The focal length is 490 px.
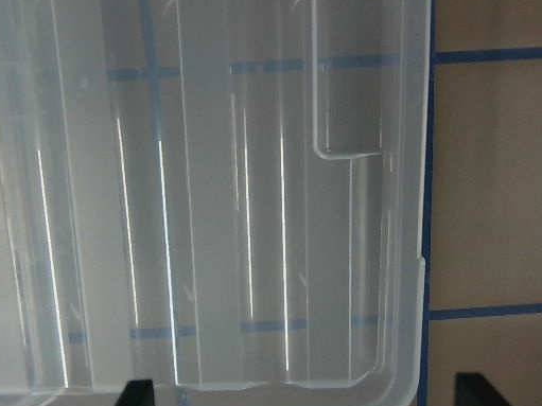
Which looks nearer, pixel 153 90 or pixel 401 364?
pixel 401 364

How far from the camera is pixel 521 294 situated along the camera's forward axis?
478 mm

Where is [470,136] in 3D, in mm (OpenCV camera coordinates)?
(179, -60, 446)

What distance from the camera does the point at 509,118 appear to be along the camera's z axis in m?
0.444

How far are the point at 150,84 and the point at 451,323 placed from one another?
1.181 ft

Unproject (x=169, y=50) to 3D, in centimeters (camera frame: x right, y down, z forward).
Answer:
(-8.7, -13.0, 42.1)

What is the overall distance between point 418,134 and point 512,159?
0.226 m

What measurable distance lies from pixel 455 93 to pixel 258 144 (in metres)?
0.180

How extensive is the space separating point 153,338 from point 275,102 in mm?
247

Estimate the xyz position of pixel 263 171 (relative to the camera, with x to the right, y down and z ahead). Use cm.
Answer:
(-0.7, -2.9, 44.5)

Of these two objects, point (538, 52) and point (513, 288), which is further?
point (513, 288)

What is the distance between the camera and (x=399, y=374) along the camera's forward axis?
0.980 feet

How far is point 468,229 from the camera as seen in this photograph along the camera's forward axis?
0.463 meters

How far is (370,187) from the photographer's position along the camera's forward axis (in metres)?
0.431

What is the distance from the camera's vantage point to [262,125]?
1.433ft

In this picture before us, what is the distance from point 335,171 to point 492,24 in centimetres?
18.3

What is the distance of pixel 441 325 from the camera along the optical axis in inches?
18.92

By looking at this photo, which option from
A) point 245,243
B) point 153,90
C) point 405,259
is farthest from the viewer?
point 245,243

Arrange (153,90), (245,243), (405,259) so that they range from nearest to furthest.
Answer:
(405,259), (153,90), (245,243)

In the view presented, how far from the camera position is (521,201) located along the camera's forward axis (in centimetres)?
46.0

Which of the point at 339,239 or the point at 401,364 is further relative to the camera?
the point at 339,239

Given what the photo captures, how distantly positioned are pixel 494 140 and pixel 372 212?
13.1 centimetres

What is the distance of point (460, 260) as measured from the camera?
1.538 feet
